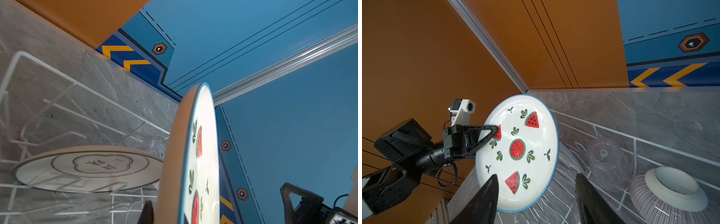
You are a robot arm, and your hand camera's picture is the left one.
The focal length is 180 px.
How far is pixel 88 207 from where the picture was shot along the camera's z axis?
283mm

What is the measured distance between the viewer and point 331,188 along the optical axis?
65.8 cm

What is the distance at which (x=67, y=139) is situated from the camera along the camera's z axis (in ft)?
0.956

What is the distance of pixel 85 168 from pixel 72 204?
0.095m

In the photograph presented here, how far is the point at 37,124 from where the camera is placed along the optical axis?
10.08 inches

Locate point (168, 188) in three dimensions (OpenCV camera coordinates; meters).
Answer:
(-0.005, 0.029, 0.072)

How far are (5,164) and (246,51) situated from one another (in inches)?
28.05

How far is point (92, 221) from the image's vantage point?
0.922 feet

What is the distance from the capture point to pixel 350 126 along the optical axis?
2.203ft

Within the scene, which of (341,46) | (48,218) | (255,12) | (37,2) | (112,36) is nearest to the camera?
(48,218)

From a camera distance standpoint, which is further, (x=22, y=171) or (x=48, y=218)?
(x=48, y=218)

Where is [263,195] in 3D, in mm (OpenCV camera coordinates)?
(329, 311, 745)

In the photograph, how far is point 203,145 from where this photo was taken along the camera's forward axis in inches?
6.61

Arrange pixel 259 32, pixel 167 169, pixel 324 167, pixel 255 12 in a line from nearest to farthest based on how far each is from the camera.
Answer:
pixel 167 169
pixel 255 12
pixel 259 32
pixel 324 167

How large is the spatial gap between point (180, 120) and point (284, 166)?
78.2cm

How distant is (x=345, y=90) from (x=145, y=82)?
2.383ft

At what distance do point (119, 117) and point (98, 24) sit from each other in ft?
0.710

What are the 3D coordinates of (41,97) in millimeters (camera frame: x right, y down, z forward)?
(-231, -23, 277)

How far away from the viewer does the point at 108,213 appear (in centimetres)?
31.1

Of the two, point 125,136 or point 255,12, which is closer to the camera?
point 125,136

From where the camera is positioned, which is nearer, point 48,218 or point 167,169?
point 167,169

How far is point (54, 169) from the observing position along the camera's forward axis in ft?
0.617

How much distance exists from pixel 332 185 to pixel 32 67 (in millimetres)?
907
